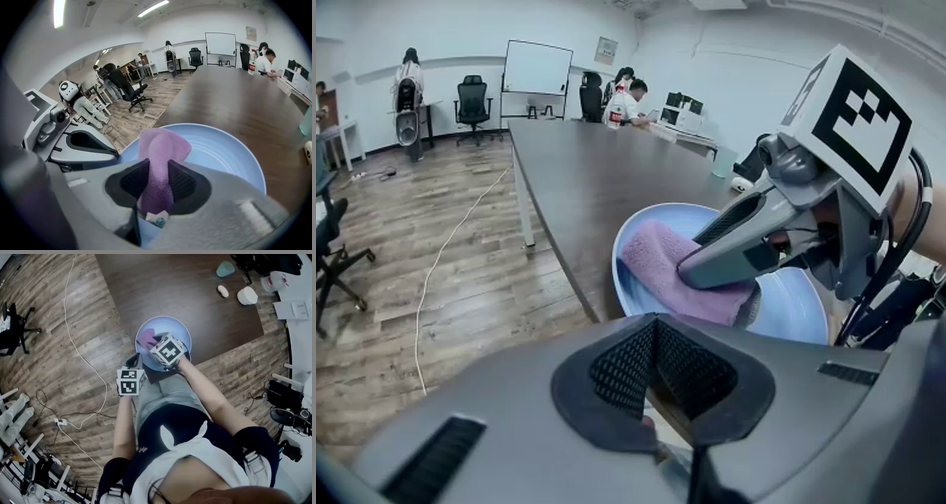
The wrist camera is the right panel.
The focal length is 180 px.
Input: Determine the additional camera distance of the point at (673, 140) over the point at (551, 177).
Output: approximately 152.8 centimeters
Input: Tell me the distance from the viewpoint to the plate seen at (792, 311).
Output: approximately 17.2 centimeters
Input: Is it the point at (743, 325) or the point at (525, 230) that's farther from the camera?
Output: the point at (525, 230)
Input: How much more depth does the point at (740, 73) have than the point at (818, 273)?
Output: approximately 154.8 centimeters
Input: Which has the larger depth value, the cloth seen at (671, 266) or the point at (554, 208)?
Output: the point at (554, 208)
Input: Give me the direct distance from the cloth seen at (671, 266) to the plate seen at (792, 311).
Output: approximately 17.6 centimeters
